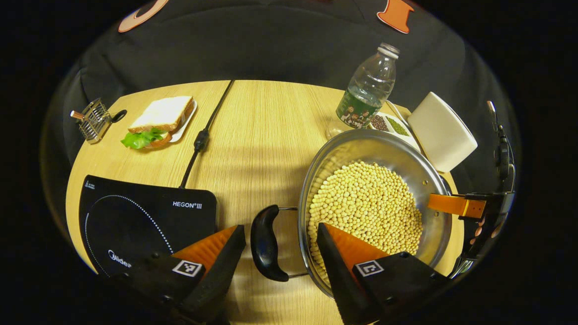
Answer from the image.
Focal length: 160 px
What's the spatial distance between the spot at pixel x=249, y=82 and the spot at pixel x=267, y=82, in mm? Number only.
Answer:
50
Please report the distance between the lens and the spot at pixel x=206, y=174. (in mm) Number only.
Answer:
209
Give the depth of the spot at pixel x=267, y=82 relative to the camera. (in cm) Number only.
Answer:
39
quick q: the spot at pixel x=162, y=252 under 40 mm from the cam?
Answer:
no
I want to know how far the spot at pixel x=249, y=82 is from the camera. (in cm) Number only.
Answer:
38
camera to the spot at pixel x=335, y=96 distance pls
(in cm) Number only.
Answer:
40
